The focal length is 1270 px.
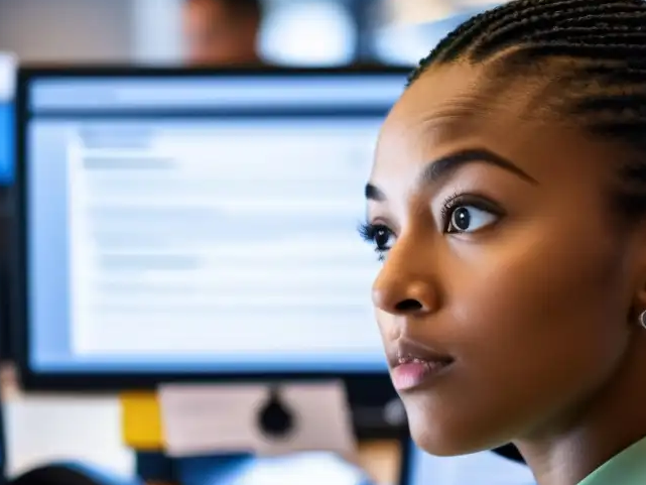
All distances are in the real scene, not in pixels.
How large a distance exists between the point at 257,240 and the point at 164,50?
708cm

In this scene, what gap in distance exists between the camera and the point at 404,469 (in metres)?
1.19

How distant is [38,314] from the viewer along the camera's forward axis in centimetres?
137

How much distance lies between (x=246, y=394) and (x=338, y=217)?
221mm

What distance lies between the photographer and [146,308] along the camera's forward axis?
1366 mm

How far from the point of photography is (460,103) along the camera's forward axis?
0.65 meters

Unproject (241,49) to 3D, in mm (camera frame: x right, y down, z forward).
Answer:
(-225, -528, 3521)

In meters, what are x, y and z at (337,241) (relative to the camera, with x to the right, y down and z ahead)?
(0.02, 0.00, 1.37)

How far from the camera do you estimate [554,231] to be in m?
0.60

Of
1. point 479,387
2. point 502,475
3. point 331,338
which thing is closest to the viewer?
point 479,387

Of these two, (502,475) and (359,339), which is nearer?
(502,475)

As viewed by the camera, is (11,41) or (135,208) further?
(11,41)

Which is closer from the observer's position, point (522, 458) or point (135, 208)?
point (522, 458)

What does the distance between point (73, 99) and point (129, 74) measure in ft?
0.22

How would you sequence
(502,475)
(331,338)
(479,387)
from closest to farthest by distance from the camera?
(479,387) < (502,475) < (331,338)

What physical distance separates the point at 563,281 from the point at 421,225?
0.09 metres

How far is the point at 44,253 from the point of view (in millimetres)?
1355

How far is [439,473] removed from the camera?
1.19 meters

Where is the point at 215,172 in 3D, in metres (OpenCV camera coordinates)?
(-0.11, -0.07, 1.35)

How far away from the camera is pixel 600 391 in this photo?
2.06 feet

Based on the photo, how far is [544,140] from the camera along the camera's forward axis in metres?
0.62

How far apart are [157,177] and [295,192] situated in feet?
0.48

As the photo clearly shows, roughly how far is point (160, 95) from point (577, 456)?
0.80 metres
